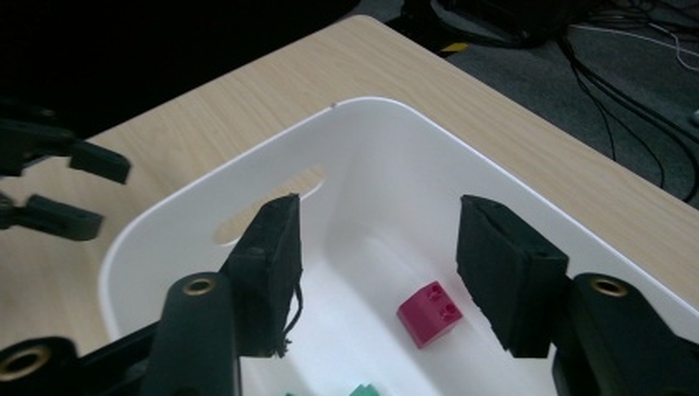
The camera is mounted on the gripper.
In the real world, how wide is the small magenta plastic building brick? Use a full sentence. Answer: The estimated width of the small magenta plastic building brick is 4.0 centimetres.
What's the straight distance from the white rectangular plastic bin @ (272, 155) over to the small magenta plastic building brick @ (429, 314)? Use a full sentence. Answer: Measured in 3D, the distance from the white rectangular plastic bin to the small magenta plastic building brick is 15.4 centimetres.
